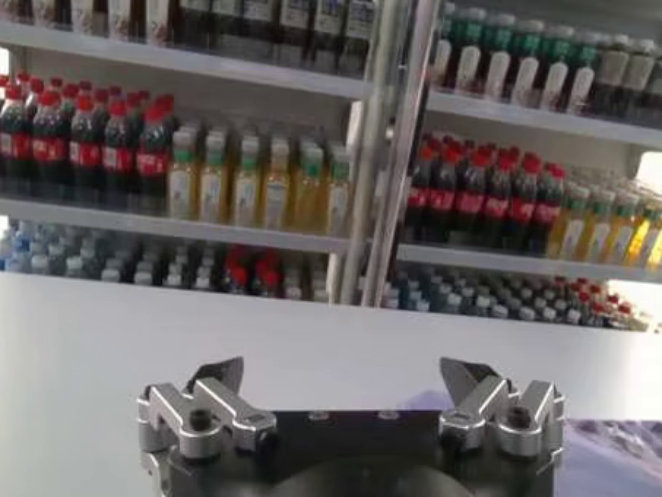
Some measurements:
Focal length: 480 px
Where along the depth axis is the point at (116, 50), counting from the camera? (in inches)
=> 38.6 in
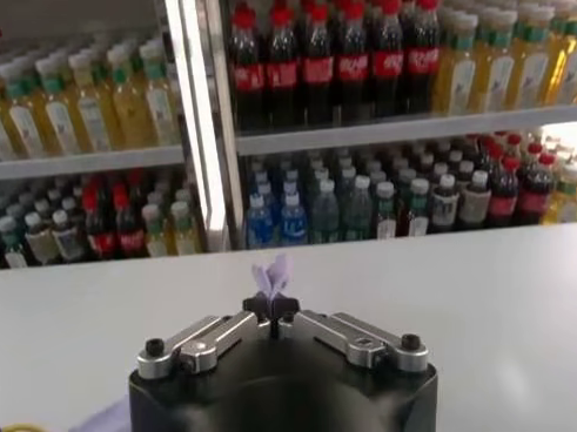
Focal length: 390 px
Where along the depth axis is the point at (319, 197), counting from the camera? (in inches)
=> 35.5 in
